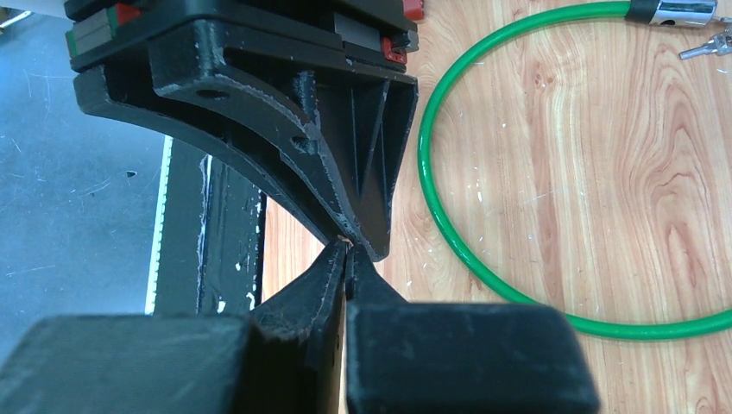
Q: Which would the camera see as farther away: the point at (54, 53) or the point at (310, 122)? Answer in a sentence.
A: From the camera's viewpoint, the farther of the point at (54, 53) and the point at (310, 122) is the point at (54, 53).
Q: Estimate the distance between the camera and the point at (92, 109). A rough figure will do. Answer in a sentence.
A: The depth of the point at (92, 109) is 0.10 metres.
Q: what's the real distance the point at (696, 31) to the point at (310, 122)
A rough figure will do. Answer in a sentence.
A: The distance from the point at (696, 31) to the point at (310, 122) is 0.39 metres.
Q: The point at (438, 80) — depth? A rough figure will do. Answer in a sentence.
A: In camera coordinates, the point at (438, 80) has a depth of 0.36 metres.
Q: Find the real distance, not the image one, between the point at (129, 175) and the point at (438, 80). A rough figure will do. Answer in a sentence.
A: The actual distance between the point at (129, 175) and the point at (438, 80) is close to 0.37 metres.
